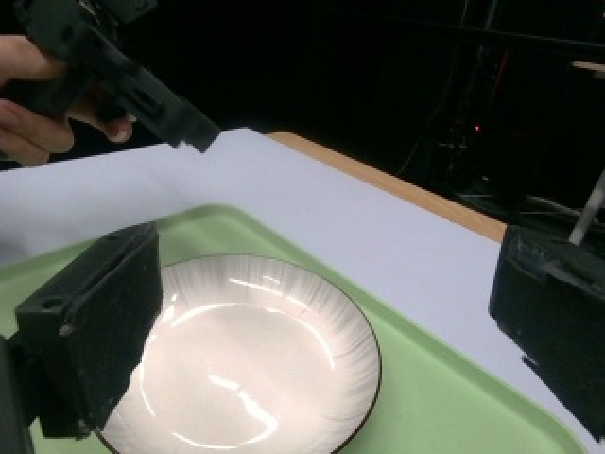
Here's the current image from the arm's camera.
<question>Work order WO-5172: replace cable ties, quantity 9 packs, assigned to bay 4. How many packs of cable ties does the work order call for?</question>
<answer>The work order calls for 9 packs of cable ties.</answer>
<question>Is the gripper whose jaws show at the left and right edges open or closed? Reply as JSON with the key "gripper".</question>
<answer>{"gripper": "open"}</answer>
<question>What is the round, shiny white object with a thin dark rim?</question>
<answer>A plate or shallow bowl</answer>
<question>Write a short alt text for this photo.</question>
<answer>A white dish with a dark rim sits on a green tray on a pale table, seen between black gripper jaws, with a hand holding a black device nearby.</answer>
<question>Work out how far the green tray seen at 452,377 is from the camera's viewpoint.</question>
<answer>11.3 inches</answer>
